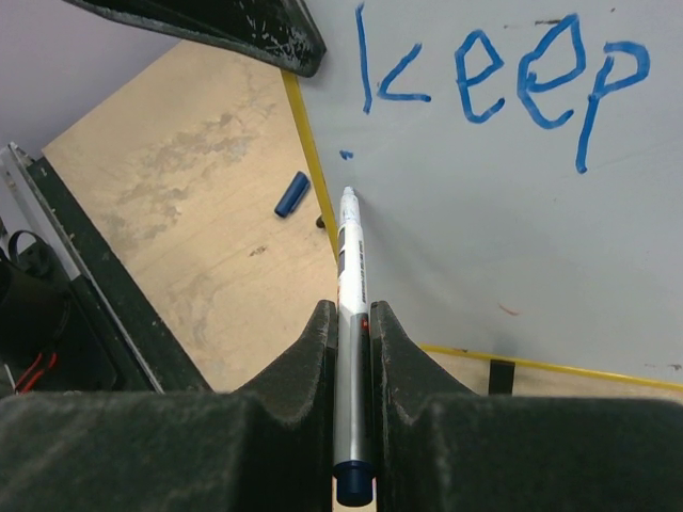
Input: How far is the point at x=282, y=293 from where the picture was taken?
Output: Roughly 35.1 centimetres
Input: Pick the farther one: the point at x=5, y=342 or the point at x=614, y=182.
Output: The point at x=5, y=342
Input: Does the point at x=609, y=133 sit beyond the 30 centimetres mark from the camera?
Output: No
